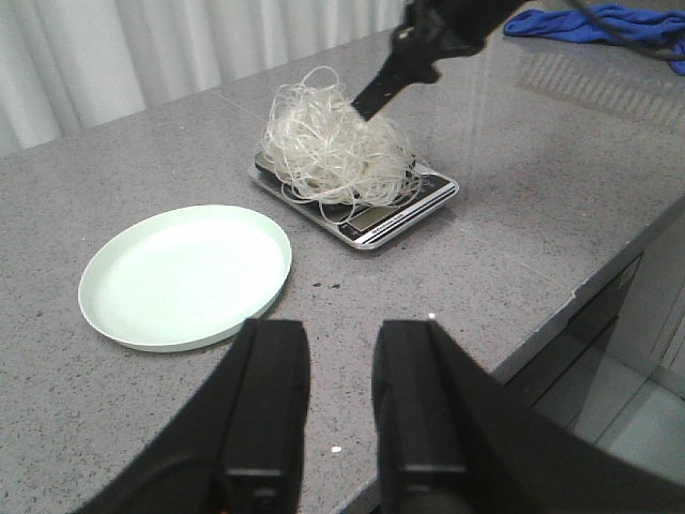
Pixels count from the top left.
the spot at [395, 222] camera range (inches) = 19.8
closer to viewer the spot at [261, 110] vs the spot at [117, 349] = spot at [117, 349]
distance from camera to the spot at [658, 139] (inches) = 25.3
depth gap the spot at [668, 446] vs the spot at [595, 487] (inches) = 46.0
distance camera to the spot at [196, 421] (inches) = 3.1
